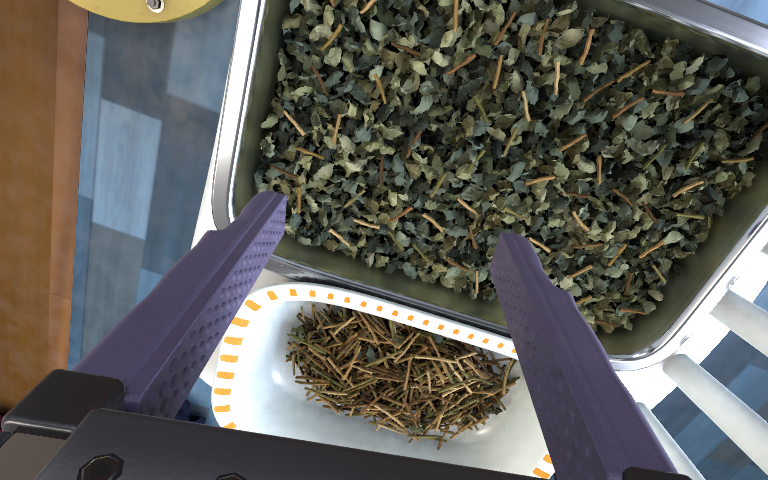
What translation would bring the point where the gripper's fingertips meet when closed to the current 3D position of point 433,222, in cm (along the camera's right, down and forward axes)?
(3.0, -0.8, 11.7)

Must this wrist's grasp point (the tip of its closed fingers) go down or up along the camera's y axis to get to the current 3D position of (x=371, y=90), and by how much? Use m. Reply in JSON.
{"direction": "up", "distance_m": 0.083}

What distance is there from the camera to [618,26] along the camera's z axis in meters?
0.232

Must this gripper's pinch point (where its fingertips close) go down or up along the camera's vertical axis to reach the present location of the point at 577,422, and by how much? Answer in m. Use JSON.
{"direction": "down", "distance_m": 0.040}

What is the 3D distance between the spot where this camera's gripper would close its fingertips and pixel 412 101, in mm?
126

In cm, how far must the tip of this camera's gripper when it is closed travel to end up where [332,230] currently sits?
12.9

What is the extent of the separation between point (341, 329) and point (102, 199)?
71.6 cm

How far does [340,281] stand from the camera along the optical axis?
29.2 cm

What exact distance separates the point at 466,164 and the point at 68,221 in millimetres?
891

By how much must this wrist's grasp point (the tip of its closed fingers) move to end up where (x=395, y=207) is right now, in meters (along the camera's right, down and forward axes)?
(0.005, -0.019, 0.122)

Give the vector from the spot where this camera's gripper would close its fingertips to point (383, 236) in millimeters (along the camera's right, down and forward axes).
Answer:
(-3, 0, 153)

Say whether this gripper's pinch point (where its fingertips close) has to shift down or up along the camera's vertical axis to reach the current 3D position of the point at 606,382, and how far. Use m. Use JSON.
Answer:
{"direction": "down", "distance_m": 0.034}

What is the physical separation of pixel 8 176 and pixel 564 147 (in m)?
0.994

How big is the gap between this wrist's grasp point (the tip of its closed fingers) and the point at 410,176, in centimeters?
11.7

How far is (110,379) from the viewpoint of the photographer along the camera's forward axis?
0.238ft

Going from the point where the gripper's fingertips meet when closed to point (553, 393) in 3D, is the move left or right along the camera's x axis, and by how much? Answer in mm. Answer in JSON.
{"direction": "right", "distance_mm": 37}

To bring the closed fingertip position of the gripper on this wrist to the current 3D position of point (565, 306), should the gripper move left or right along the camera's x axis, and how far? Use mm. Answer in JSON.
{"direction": "right", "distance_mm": 48}

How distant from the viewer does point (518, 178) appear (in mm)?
277

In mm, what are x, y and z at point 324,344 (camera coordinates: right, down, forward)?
(-47, 83, 348)

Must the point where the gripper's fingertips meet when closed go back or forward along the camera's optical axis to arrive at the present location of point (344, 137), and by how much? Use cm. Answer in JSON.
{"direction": "forward", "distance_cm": 10.1}
